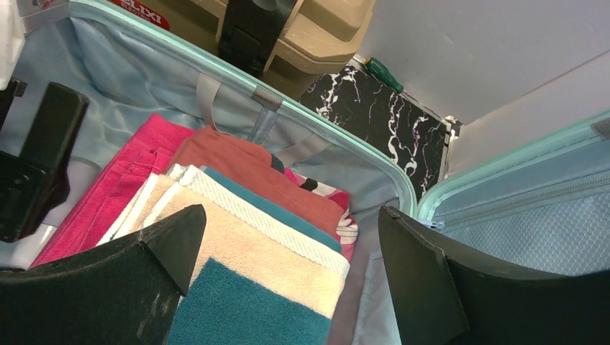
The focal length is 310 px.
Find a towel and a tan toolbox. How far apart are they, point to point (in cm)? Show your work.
Towel: at (240, 158), depth ~ 30.8 cm
Tan toolbox: at (316, 46), depth ~ 28.3 cm
Gap across the image ~ 12.5 cm
Depth gap = 30.8 - 28.3 = 2.5 cm
Total distance = sqrt(gap across the image**2 + depth gap**2) = sqrt(12.5**2 + 2.5**2) = 12.7 cm
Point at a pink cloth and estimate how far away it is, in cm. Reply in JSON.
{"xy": [142, 157], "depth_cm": 27.6}
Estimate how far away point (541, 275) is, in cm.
6.2
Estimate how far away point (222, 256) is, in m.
0.231
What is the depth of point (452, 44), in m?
0.499
